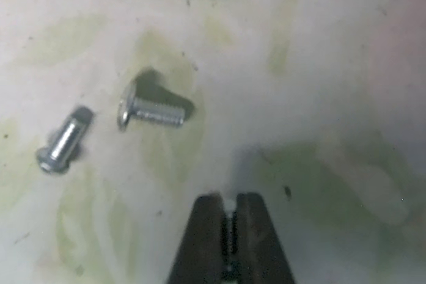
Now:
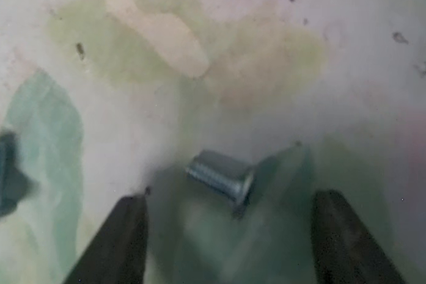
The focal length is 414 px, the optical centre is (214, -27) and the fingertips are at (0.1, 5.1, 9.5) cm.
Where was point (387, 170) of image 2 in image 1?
out of view
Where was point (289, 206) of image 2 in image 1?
out of view
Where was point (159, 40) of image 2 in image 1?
[363, 189]
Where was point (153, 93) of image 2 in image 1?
[354, 236]
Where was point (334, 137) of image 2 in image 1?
out of view
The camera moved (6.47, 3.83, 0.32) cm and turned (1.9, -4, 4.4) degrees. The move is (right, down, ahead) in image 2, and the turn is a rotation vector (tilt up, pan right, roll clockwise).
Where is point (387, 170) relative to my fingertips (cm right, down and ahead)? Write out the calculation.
Same point in image 1: out of view, so can't triangulate
Depth by eye: about 9.7 cm
Right of the camera: about 4.0 cm
Down from the camera: about 4.3 cm
From the fingertips = (right, down, depth) - fingertips = (4.0, 4.3, 9.7) - (0.1, 5.1, 9.5) = (3.9, -0.8, 0.2) cm
Between the fingers? maybe
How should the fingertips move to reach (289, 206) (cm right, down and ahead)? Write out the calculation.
Same point in image 1: out of view, so can't triangulate
Depth by eye: about 9.9 cm
Right of the camera: about 1.8 cm
Down from the camera: about 5.2 cm
From the fingertips = (right, down, depth) - fingertips = (1.8, 5.2, 9.9) - (0.1, 5.1, 9.5) = (1.7, 0.1, 0.4) cm
Between the fingers? yes
